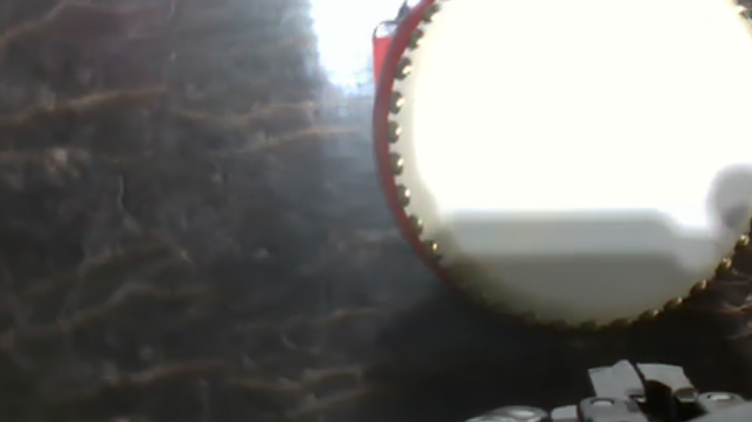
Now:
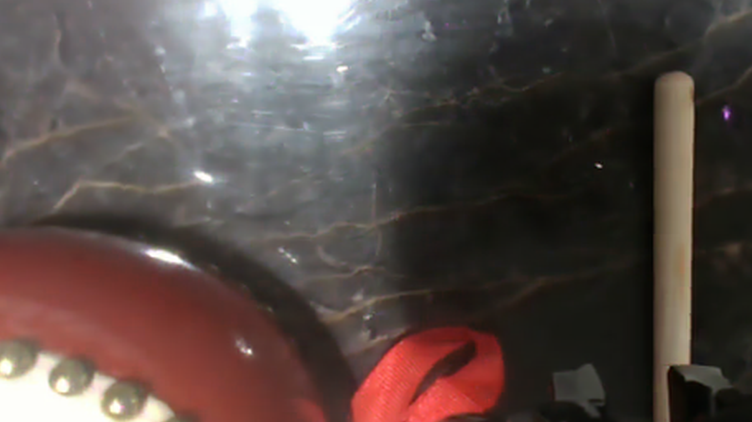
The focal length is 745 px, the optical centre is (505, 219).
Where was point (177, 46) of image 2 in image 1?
out of view
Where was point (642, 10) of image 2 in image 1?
out of view
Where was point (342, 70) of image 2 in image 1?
out of view
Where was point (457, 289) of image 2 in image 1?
out of view
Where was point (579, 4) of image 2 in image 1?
out of view
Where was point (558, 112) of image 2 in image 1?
out of view
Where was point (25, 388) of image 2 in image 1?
out of view
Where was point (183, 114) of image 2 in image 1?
out of view
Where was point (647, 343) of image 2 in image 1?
out of view
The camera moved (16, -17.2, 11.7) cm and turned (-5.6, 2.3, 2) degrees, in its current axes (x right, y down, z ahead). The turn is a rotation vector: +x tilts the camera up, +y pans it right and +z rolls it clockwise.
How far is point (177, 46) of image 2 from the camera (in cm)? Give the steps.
Match in image 1: out of view, so can't triangulate
Depth by eye: about 26.0 cm
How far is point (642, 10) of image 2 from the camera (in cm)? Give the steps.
Match in image 1: out of view, so can't triangulate
Depth by eye: about 28.0 cm
